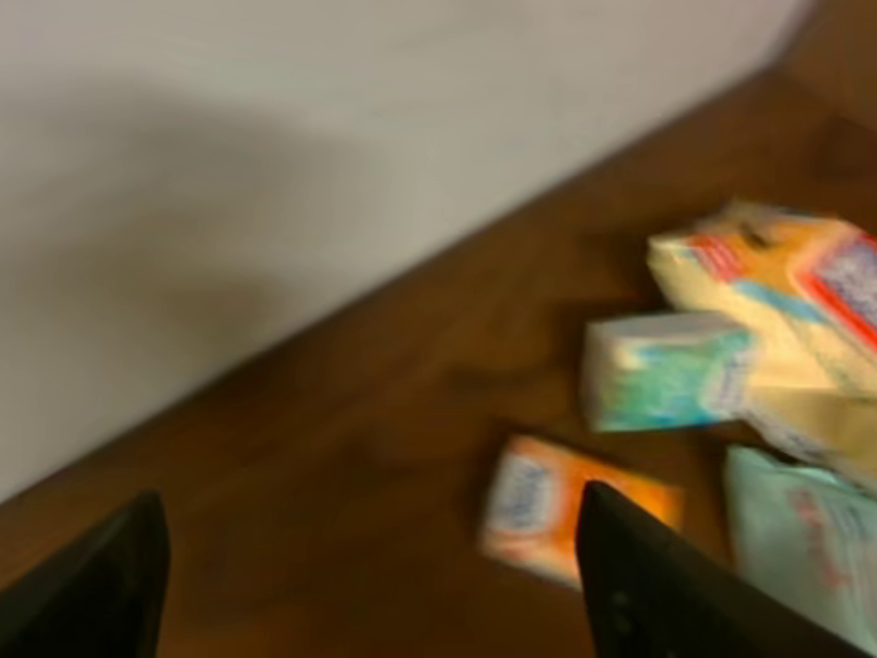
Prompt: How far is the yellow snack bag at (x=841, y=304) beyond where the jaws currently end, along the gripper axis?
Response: about 19.6 cm

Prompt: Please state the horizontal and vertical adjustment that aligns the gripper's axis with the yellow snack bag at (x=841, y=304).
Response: right: 23.2 cm; down: 3.8 cm

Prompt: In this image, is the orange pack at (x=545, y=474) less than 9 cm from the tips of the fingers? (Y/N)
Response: N

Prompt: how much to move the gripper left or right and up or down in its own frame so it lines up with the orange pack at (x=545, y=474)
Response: right: 8.0 cm; down: 9.8 cm

